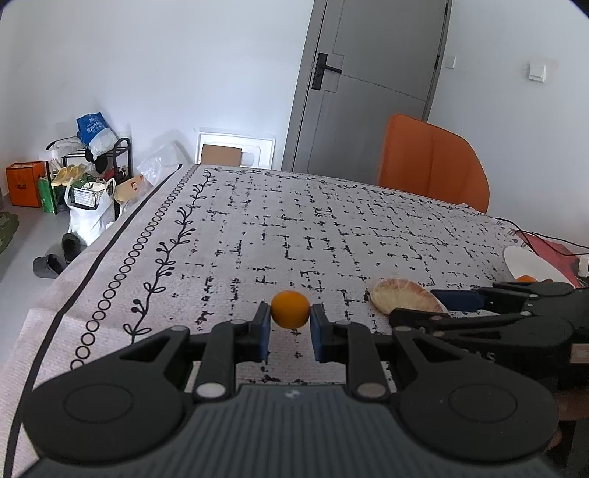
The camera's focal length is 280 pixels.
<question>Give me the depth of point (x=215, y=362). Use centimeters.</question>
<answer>~7.1 cm</answer>
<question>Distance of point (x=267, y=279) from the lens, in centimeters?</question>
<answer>~21.8 cm</answer>
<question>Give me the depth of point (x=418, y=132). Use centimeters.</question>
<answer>~71.1 cm</answer>
